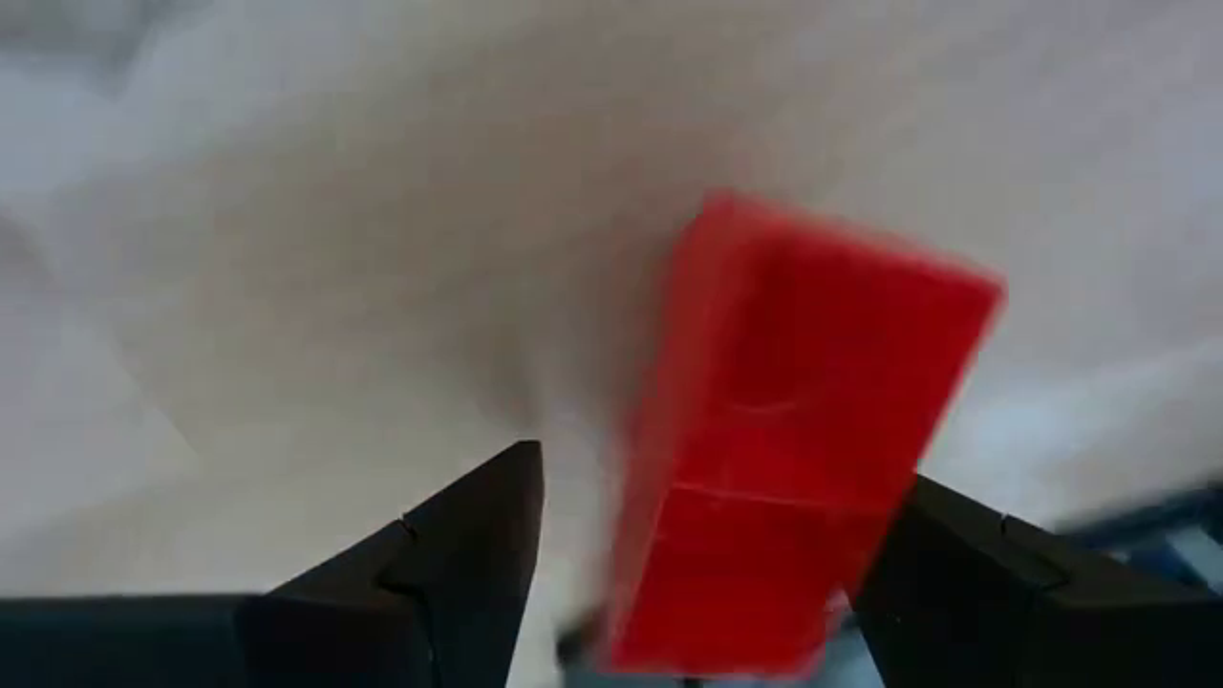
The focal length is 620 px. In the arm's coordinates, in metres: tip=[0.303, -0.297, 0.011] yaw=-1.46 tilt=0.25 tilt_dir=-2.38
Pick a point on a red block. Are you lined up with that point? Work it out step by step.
Red block: pixel (788, 459)
Spot straight below the gripper: (673, 458)
Gap right in the picture: about 0.007 m
Gap up in the picture: about 0.021 m
Picture right, in the arm's axes = (cos(yaw), sin(yaw)) = (cos(-1.46), sin(-1.46)) = (0.111, -0.994)
Picture up, in the arm's axes = (-sin(yaw), cos(yaw)) = (0.994, 0.111)
Move = gap right * picture right + gap up * picture up = 0.007 * (0.111, -0.994) + 0.021 * (0.994, 0.111) = (0.022, -0.005) m
Goal = tip + move = (0.303, -0.297) + (0.022, -0.005) = (0.325, -0.302) m
Length of the move = sqrt(0.022^2 + (-0.005)^2) = 0.023 m
Lined up (within 0.02 m)? 0.023 >= 0.02, so no
